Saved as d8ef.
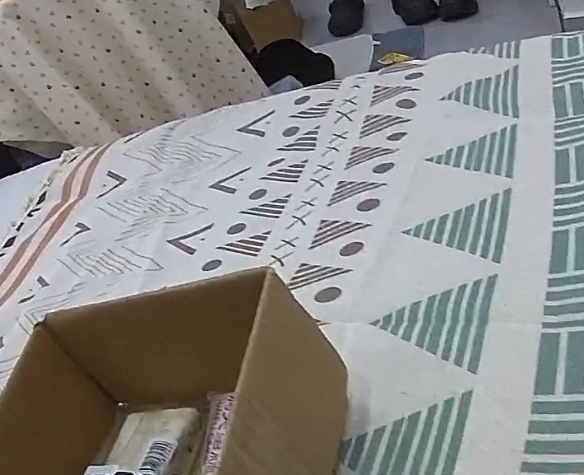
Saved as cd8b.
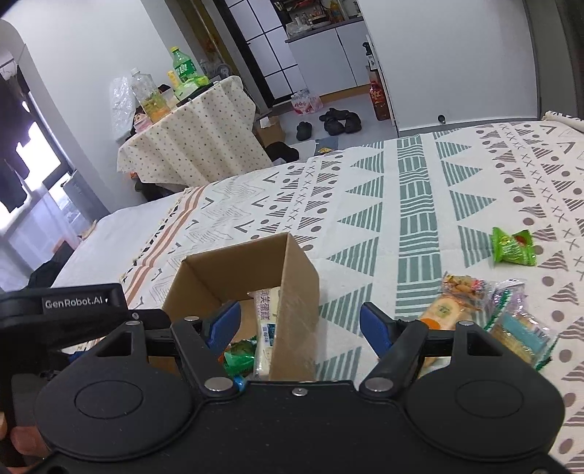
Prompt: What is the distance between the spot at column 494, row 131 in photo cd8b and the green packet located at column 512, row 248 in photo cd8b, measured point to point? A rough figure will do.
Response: approximately 33 cm

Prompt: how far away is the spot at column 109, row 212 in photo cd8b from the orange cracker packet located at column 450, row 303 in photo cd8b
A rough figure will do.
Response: approximately 203 cm

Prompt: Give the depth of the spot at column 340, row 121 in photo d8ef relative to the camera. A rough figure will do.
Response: approximately 56 cm

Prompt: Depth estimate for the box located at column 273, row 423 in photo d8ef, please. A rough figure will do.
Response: approximately 22 cm

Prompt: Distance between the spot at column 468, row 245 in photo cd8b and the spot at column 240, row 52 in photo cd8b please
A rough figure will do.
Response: approximately 339 cm

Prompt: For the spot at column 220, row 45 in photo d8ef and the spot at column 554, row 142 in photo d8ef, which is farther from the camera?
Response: the spot at column 220, row 45 in photo d8ef

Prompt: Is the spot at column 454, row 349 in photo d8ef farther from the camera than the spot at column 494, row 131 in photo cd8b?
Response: no

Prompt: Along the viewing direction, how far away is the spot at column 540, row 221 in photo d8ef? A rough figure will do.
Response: approximately 36 cm

